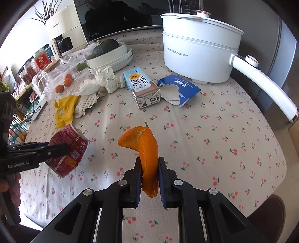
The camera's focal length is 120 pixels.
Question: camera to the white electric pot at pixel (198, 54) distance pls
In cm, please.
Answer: ~19.8 cm

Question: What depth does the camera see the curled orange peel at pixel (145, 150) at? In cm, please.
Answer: ~10.4 cm

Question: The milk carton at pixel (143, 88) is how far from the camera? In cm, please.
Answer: ~20.8 cm

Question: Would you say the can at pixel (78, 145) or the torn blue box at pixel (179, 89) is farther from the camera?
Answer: The torn blue box

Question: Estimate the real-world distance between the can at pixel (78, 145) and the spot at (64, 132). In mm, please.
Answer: ~31 mm

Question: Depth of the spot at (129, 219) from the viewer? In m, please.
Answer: ~0.120 m

